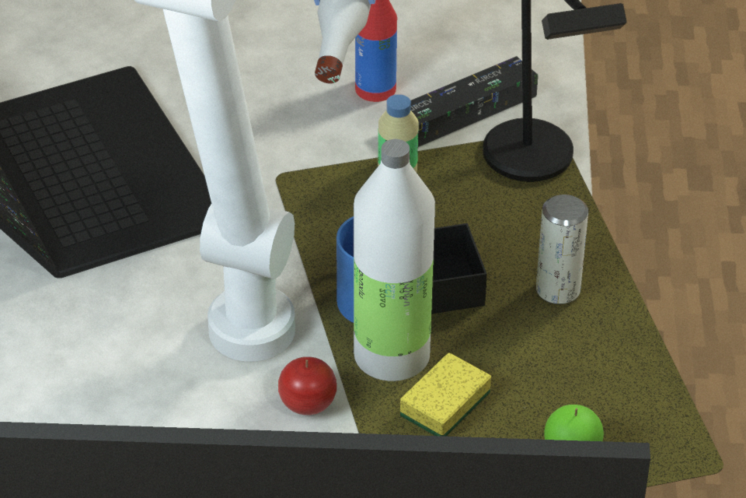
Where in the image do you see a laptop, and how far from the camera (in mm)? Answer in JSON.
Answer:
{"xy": [95, 174], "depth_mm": 2649}

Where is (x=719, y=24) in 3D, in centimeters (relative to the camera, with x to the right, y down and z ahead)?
(69.4, -44.9, 421.3)

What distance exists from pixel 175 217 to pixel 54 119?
253 mm

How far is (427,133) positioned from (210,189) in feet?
1.702

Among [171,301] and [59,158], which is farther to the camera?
[59,158]

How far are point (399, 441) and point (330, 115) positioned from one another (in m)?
0.848

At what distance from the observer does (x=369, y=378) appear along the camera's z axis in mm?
2410

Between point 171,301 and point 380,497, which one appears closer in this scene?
point 380,497

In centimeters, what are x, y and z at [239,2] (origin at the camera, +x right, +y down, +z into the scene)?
(-18.6, -34.4, 293.8)

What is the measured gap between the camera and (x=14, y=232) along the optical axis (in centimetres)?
244.9

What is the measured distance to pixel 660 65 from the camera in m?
4.114

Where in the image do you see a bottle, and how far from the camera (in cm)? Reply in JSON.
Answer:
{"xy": [393, 268], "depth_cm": 228.6}

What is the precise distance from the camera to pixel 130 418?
7.756 ft

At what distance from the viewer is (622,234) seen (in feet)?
12.323

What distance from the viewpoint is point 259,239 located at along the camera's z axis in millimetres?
2317

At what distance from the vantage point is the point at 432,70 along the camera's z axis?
2829 millimetres

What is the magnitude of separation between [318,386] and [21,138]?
0.613 metres

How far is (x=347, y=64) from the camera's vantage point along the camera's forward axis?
111.67 inches

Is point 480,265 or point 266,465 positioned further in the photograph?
point 480,265
